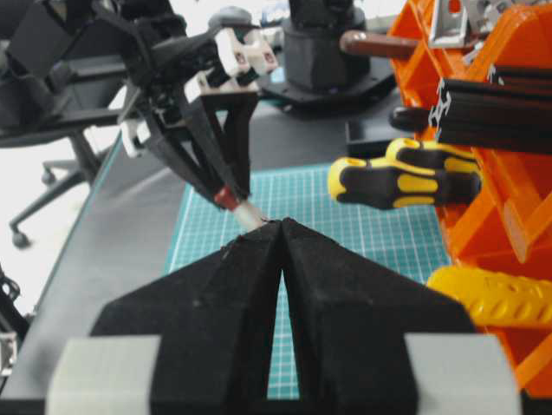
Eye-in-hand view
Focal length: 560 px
How far is the held screwdriver near (233, 201) from where the picture was taken?
The depth is 0.364 metres.

What's the distance from my viewpoint to the spot at pixel (469, 30)?
Around 0.367 metres.

What is the true 3D distance from the held screwdriver near (233, 201) to the spot at pixel (527, 32)?
About 0.192 metres apart.

Which is farther from the spot the photo was taken from, the spot at pixel (163, 152) or the spot at pixel (208, 299)?
The spot at pixel (163, 152) is further away.

I'd like the distance from the camera to the spot at pixel (527, 32).
0.268 metres or so.

Can you tell me which is farther away, the spot at pixel (313, 127) or the spot at pixel (162, 19)?
The spot at pixel (313, 127) is the farther one.

